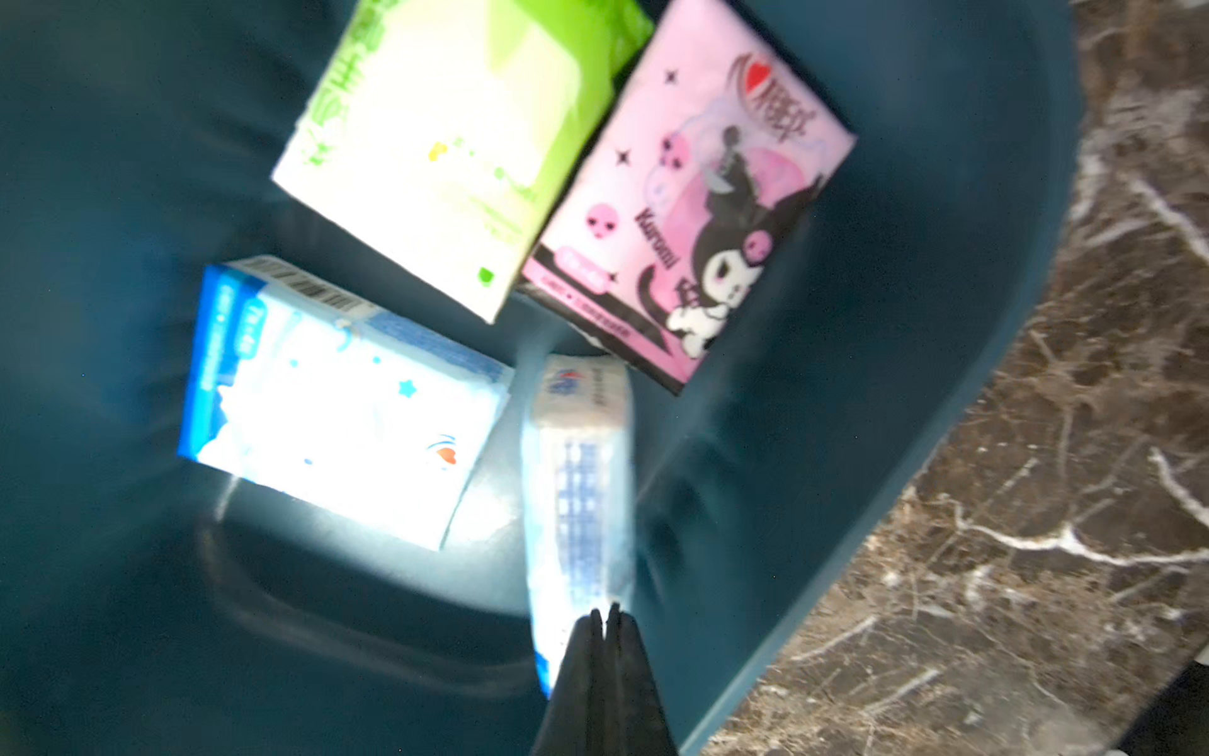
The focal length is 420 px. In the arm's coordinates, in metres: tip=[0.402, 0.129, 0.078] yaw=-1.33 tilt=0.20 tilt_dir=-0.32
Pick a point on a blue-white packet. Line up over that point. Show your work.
Blue-white packet: pixel (337, 405)
Going straight down, the gripper lands at: (583, 485)
Error right in the image ≈ -0.064 m
Error up in the image ≈ 0.041 m
Image right, in the arm's axes = (cos(yaw), sin(yaw)) = (cos(-1.33), sin(-1.33)) = (0.238, -0.971)
Image up, in the arm's axes = (-sin(yaw), cos(yaw)) = (0.971, 0.238)
Move = error right × image right + error up × image up = -0.064 × (0.238, -0.971) + 0.041 × (0.971, 0.238) = (0.025, 0.072) m
Goal = tip + move = (0.402, 0.129) + (0.025, 0.072) = (0.427, 0.201) m
Distance to move = √(0.025² + 0.072²) = 0.076 m
Lined up before moving (within 0.02 m)? 0.076 ≥ 0.02, so no
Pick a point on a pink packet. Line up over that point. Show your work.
Pink packet: pixel (715, 155)
Going straight down, the gripper lands at: (583, 485)
Error right in the image ≈ 0.027 m
Error up in the image ≈ 0.094 m
Image right, in the arm's axes = (cos(yaw), sin(yaw)) = (cos(-1.33), sin(-1.33)) = (0.238, -0.971)
Image up, in the arm's axes = (-sin(yaw), cos(yaw)) = (0.971, 0.238)
Move = error right × image right + error up × image up = 0.027 × (0.238, -0.971) + 0.094 × (0.971, 0.238) = (0.098, -0.004) m
Goal = tip + move = (0.402, 0.129) + (0.098, -0.004) = (0.500, 0.125) m
Distance to move = √(0.098² + (-0.004)²) = 0.098 m
Lined up before moving (within 0.02 m)? 0.098 ≥ 0.02, so no
